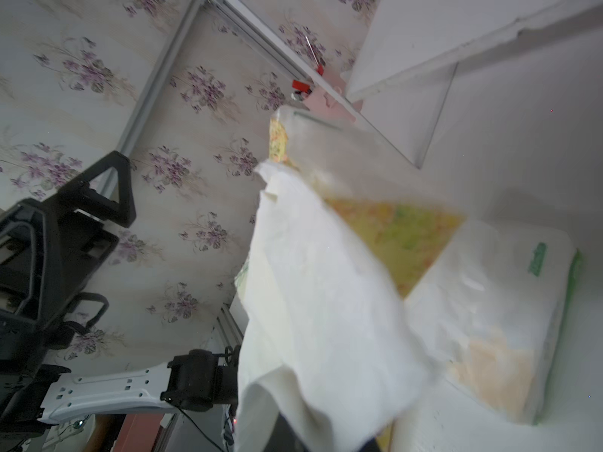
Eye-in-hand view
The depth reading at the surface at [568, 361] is 18.8 cm.
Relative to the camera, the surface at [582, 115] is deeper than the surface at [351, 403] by 16.4 cm.
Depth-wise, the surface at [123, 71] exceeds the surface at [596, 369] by 45.8 cm.
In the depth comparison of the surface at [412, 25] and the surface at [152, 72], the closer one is the surface at [412, 25].
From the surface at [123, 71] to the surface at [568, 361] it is 89.5 cm.
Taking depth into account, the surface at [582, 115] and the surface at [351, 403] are 34.4 cm apart.
